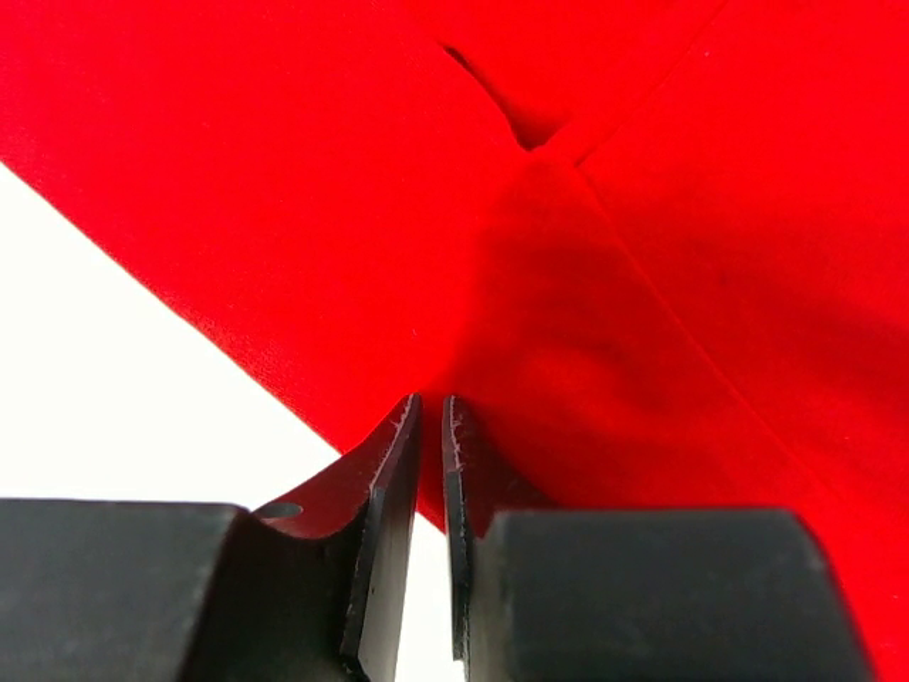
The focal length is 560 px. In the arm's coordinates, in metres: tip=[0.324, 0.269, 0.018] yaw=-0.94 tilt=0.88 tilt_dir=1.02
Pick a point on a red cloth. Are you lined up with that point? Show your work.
Red cloth: pixel (661, 297)
Spot straight below the gripper: (436, 409)
Gap right in the image ≈ 0.056 m
Gap up in the image ≈ 0.031 m
Image right, in the arm's axes = (cos(yaw), sin(yaw)) = (cos(-0.94), sin(-0.94)) = (0.590, -0.808)
Image up, in the arm's axes = (-sin(yaw), cos(yaw)) = (0.808, 0.590)
Move = gap right × image right + gap up × image up = 0.056 × (0.590, -0.808) + 0.031 × (0.808, 0.590) = (0.058, -0.027) m
Target = tip + move = (0.324, 0.269) + (0.058, -0.027) = (0.382, 0.242) m
Distance to move = √(0.058² + (-0.027)²) = 0.064 m
Lined up (within 0.02 m)? 0.064 ≥ 0.02, so no
